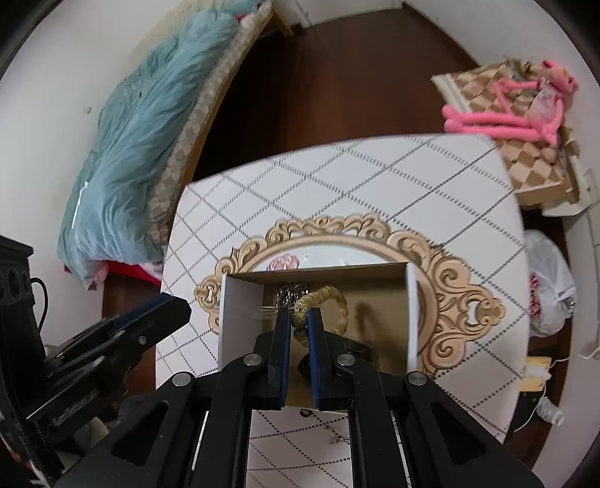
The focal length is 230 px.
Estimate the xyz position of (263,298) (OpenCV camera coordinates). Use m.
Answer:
(-0.043, 0.053, 0.280)

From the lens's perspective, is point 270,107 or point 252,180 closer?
point 252,180

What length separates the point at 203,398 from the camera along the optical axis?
64 millimetres

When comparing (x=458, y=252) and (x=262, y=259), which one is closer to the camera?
(x=458, y=252)

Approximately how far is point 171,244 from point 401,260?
40.2 cm

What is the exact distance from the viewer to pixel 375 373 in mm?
71

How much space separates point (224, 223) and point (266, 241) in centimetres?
9.3

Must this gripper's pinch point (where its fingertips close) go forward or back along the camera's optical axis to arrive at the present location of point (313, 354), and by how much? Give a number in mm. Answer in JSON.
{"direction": "back", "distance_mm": 43}

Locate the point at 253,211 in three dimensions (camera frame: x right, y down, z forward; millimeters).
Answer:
(-65, -63, 328)

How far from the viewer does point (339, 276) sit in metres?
0.206

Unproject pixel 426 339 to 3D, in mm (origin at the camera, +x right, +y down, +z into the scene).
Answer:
(126, 82, 191)

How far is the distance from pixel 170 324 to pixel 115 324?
0.055 meters

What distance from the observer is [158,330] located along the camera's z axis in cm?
11.1

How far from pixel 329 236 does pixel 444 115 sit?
501 millimetres

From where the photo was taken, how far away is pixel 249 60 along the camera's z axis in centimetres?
144.4

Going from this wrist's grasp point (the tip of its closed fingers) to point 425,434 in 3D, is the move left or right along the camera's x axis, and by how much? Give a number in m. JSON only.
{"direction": "right", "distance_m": 0.034}

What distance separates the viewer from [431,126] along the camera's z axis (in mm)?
670

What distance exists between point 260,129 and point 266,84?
462mm

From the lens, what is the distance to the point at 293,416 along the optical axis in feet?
0.746

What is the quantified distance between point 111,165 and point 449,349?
0.727 m

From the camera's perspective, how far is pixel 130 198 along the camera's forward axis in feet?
1.375

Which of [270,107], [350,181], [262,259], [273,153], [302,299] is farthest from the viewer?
[270,107]

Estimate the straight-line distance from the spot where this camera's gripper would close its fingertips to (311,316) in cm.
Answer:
1.8

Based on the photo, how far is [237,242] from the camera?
1.074 feet

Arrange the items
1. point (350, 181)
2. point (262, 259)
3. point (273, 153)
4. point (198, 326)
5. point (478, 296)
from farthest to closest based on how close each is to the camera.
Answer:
point (273, 153)
point (198, 326)
point (262, 259)
point (350, 181)
point (478, 296)

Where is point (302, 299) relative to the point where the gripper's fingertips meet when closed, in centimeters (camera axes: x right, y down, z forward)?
(0.1, -1.1, 0.5)

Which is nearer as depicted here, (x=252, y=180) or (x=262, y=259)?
(x=262, y=259)
